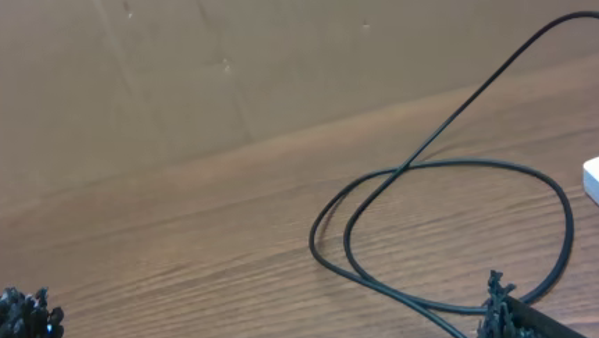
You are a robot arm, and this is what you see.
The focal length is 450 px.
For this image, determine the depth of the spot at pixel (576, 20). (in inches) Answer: approx. 21.9 inches
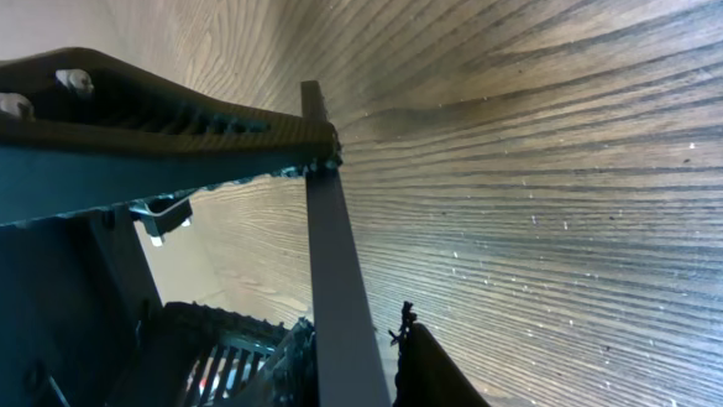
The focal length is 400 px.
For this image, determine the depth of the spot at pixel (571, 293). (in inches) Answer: approx. 6.1 inches
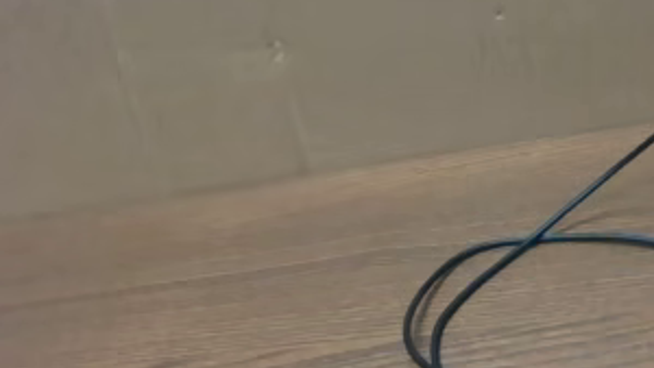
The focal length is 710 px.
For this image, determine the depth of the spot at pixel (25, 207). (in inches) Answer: approx. 29.3 inches
